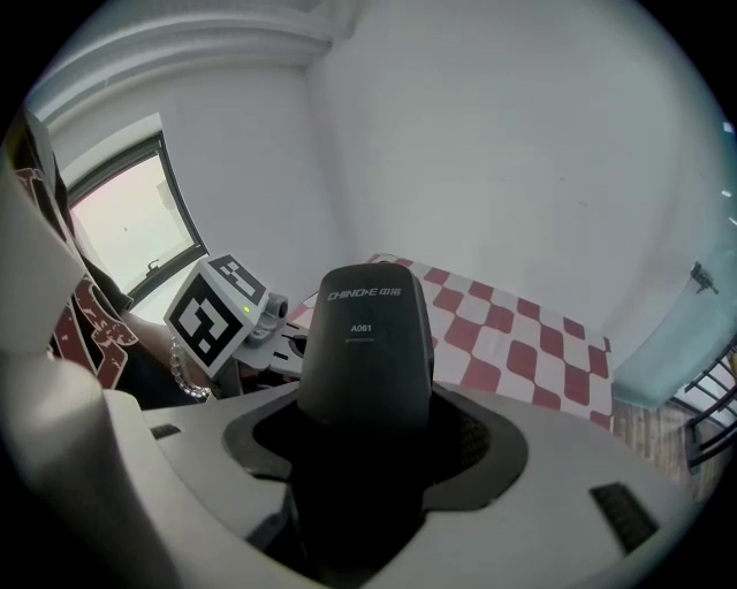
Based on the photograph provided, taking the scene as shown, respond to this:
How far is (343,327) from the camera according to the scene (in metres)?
0.084

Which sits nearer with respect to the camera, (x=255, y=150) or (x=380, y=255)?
(x=380, y=255)

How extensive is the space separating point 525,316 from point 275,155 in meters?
1.581

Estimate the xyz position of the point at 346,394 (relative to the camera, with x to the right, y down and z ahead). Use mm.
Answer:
(-11, 43, 69)

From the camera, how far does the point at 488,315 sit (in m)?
0.375

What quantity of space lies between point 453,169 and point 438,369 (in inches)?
37.14

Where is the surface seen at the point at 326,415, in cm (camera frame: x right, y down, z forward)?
(-1.9, 5.2, 6.5)

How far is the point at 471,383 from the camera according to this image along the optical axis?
26.8cm

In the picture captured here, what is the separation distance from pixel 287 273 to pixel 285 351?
1372 millimetres

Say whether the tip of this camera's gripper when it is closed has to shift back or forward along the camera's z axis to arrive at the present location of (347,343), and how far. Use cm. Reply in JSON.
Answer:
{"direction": "back", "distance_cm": 2.7}

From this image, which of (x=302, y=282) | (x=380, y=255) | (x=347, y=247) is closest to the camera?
(x=380, y=255)

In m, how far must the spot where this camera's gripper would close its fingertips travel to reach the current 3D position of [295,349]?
0.080

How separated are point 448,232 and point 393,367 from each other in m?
1.073

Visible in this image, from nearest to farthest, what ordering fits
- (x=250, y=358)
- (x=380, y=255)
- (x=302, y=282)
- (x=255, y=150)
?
(x=250, y=358)
(x=380, y=255)
(x=255, y=150)
(x=302, y=282)

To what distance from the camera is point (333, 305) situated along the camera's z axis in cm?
9.4

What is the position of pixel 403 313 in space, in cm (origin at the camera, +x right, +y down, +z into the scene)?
(1.7, 0.9, 8.8)

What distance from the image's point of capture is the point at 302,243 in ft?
4.480

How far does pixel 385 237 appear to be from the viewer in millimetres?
1282

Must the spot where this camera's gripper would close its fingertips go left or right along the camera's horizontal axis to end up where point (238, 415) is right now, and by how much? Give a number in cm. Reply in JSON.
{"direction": "left", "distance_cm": 4.6}

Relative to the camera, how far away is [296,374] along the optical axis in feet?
0.425

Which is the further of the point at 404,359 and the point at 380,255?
the point at 380,255

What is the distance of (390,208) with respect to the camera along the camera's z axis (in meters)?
1.103

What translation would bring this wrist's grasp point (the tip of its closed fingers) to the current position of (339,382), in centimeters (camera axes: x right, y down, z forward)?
(-0.7, -1.4, -3.5)

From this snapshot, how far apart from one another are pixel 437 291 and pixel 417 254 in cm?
78.4

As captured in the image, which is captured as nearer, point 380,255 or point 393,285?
point 393,285

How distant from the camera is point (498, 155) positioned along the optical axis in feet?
1.833

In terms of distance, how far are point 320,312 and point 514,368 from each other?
0.376 m
